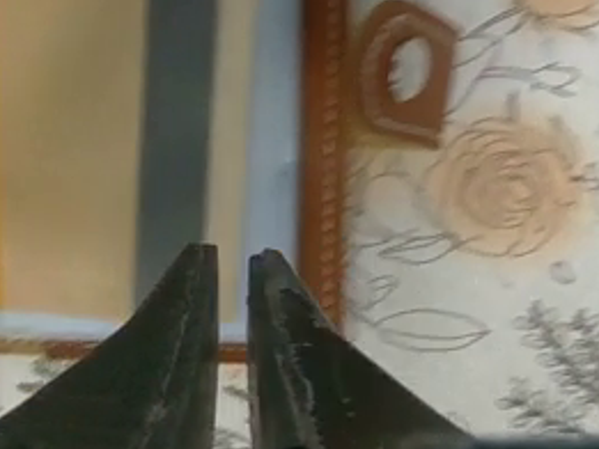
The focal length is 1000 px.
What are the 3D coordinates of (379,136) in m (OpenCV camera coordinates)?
(0.015, -0.017, 0.188)

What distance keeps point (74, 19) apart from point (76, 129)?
2.0 cm

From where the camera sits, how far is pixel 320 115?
7.11 inches

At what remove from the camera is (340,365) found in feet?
0.33

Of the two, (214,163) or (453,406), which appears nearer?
(214,163)

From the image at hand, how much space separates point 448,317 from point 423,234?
17 mm

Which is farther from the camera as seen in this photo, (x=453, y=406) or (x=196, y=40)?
(x=453, y=406)

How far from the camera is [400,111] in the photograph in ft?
0.61

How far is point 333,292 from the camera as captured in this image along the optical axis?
0.626 ft

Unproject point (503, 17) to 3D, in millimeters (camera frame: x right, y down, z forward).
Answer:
(37, -38, 183)

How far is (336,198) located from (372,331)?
0.03 metres

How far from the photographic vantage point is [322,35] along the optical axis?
178 millimetres

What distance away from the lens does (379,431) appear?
8.2 centimetres

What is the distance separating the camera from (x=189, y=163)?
0.581 ft

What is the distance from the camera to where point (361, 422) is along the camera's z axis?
3.32 inches

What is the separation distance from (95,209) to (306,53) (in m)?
0.05

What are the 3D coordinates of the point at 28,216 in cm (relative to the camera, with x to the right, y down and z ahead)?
(-4.9, -0.2, 17.9)

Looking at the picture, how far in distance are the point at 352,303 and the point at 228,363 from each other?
0.087 ft

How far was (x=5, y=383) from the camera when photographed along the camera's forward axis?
197 millimetres

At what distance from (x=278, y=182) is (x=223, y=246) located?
0.01 metres
